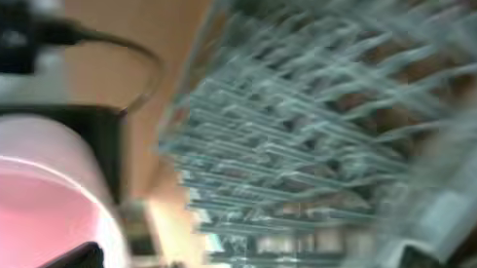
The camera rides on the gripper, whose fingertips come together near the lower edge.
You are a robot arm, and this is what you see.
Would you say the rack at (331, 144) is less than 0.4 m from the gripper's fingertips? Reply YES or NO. YES
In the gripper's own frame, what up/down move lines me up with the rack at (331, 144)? down by 0.081 m
